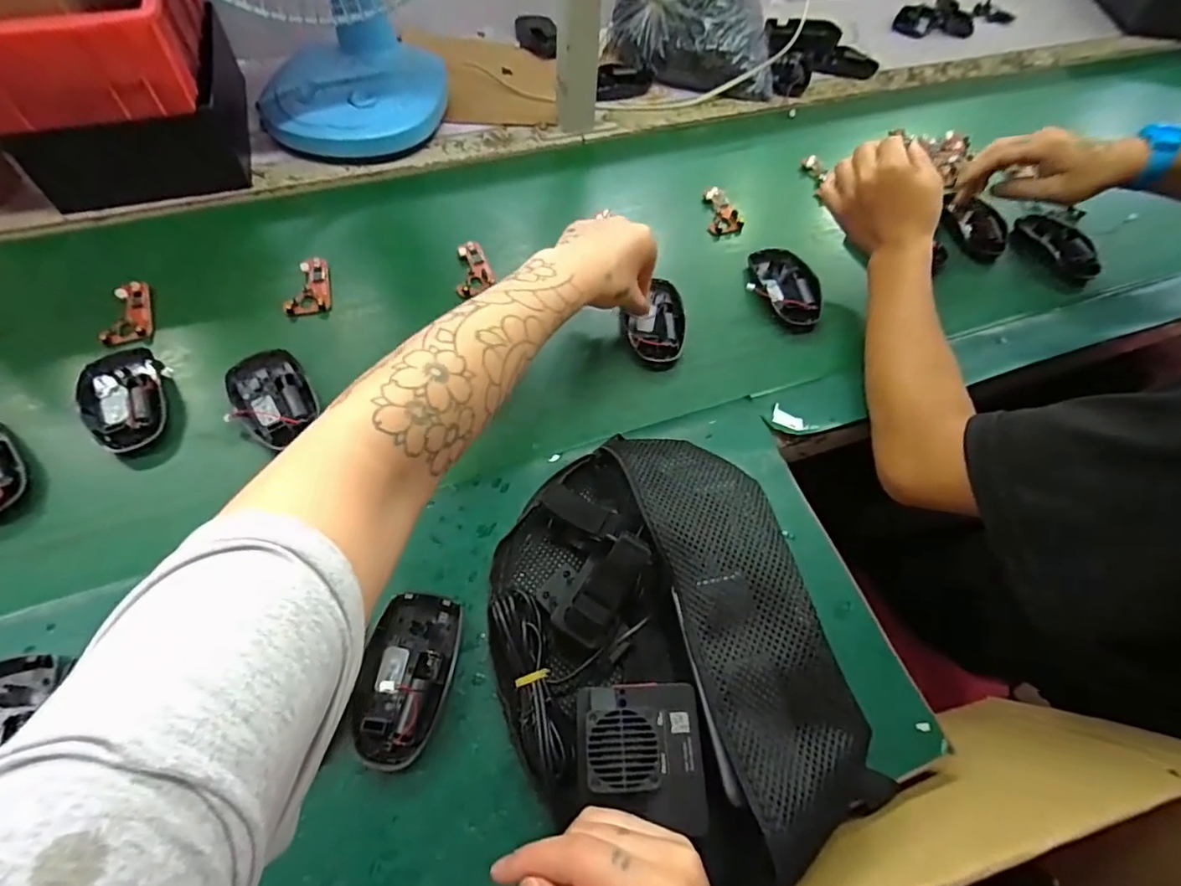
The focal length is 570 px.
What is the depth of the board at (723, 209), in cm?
63.9
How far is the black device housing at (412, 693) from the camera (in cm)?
37.0
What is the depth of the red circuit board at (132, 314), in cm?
51.3
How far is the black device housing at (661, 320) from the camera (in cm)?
55.0
